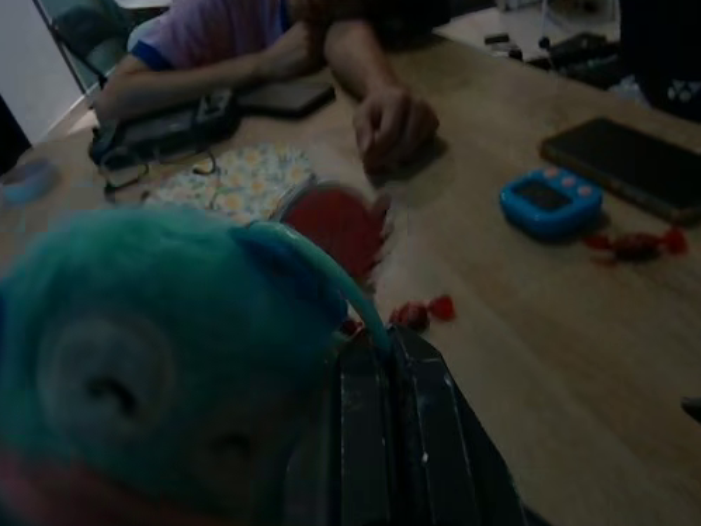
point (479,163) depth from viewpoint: 51.5 centimetres
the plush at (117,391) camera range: 9.5 centimetres
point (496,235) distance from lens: 42.7 centimetres
